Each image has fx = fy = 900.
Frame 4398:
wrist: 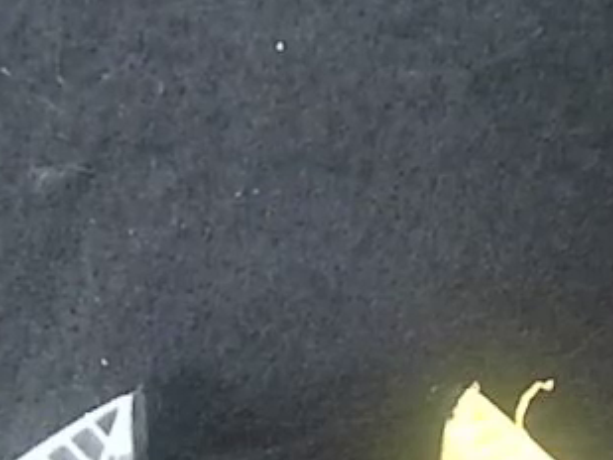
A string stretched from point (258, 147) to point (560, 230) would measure 2 inches.
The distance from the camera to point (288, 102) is 5 inches.
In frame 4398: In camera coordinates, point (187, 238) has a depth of 5 inches.
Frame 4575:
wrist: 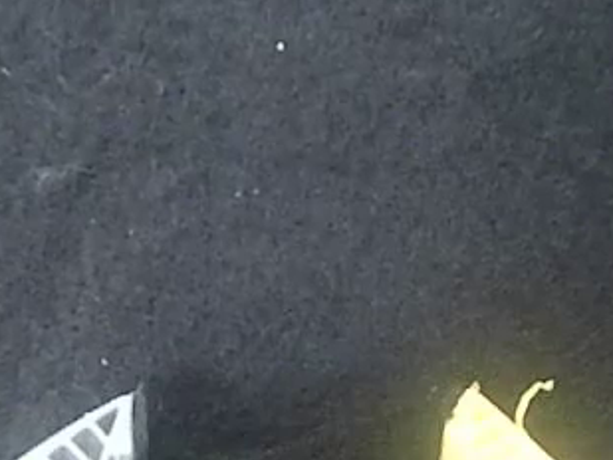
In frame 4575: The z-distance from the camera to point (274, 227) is 5 inches.
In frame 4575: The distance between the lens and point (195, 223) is 5 inches.
